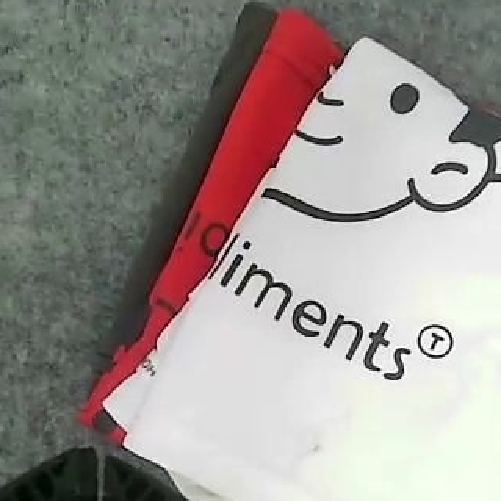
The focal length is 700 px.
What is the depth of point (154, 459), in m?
0.23
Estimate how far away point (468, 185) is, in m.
0.24
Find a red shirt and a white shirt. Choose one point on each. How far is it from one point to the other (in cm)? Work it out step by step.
Red shirt: at (257, 154), depth ~ 25.4 cm
White shirt: at (382, 357), depth ~ 24.6 cm
Difference in the image plane ~ 8.4 cm
Depth difference = 25.4 - 24.6 = 0.8 cm
Straight-line distance = sqrt(difference in the image plane**2 + depth difference**2) = sqrt(8.4**2 + 0.8**2) = 8.4 cm
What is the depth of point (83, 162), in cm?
27.3
